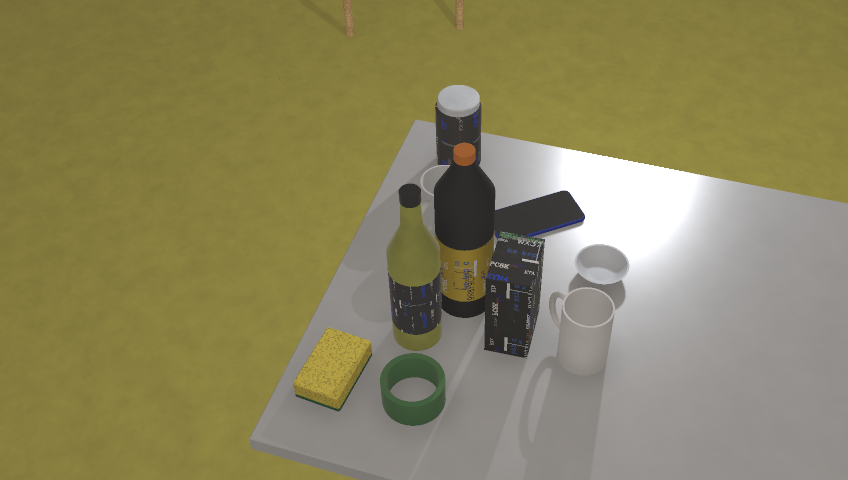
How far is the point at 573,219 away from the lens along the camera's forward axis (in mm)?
1727

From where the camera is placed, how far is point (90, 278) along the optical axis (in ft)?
9.189

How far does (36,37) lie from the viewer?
3584mm

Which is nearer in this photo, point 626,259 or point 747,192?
point 626,259

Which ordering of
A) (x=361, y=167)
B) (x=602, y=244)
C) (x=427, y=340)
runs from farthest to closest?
(x=361, y=167) → (x=602, y=244) → (x=427, y=340)

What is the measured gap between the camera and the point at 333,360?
1.509 meters

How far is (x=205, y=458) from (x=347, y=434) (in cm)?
105.1

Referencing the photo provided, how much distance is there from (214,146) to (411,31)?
83.4 centimetres

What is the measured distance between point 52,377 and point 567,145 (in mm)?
1602

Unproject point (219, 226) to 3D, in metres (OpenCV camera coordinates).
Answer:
(-0.583, -0.038, 2.922)

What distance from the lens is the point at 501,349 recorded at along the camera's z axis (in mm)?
1543

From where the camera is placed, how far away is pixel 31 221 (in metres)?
2.959

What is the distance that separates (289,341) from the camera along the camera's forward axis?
8.633 feet

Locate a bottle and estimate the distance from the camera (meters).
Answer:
(414, 276), 1.433 meters

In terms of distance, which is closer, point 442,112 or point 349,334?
point 349,334

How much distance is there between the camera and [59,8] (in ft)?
12.149

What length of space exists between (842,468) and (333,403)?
710mm

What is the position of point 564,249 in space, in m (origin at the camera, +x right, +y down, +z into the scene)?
(0.232, 0.016, 1.692)

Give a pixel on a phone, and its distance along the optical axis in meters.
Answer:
(539, 215), 1.736 meters
